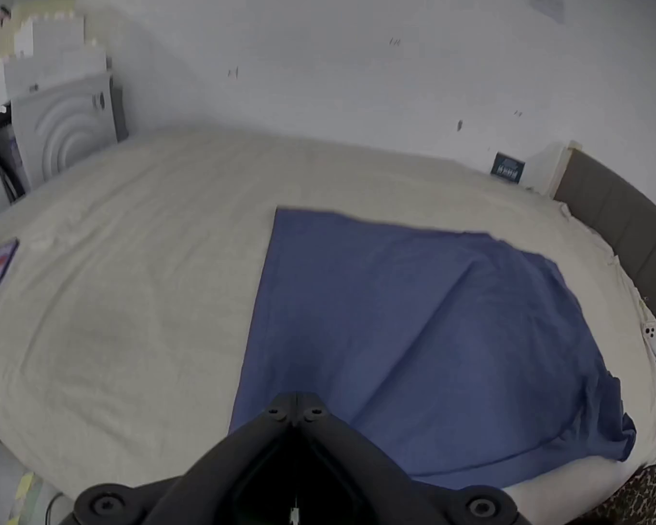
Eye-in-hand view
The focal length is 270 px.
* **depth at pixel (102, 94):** 0.771 m
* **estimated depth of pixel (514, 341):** 0.343 m
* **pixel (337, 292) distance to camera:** 0.366 m
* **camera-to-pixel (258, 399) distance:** 0.235 m
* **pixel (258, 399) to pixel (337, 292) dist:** 0.178 m
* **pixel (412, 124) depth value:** 1.038 m
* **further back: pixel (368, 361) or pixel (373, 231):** pixel (373, 231)
